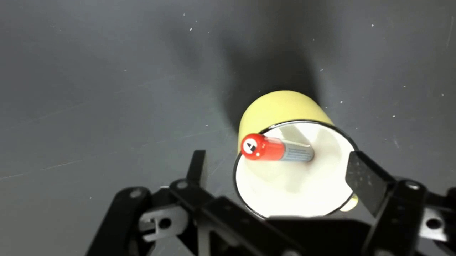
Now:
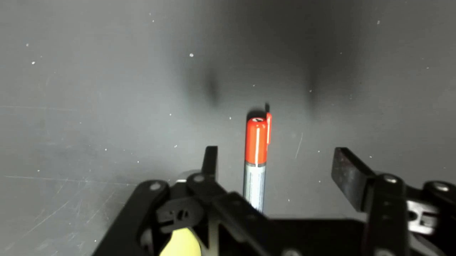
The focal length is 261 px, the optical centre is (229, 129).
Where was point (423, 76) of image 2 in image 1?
out of view
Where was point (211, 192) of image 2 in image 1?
on the gripper
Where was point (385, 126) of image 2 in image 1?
out of view
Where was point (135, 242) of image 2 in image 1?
on the gripper
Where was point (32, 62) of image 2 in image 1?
[190, 29]
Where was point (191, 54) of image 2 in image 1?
out of view
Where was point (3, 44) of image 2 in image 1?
[165, 20]
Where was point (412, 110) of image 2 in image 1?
out of view
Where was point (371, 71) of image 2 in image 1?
out of view
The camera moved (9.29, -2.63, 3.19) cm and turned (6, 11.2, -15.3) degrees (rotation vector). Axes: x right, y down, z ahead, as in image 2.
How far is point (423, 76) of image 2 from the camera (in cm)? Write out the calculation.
Match in image 1: out of view, so can't triangulate
Estimated depth ~ 21.6 cm
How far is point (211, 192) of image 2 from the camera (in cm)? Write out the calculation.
Match in image 1: it moves with the camera, so can't triangulate
Estimated depth ~ 10.8 cm
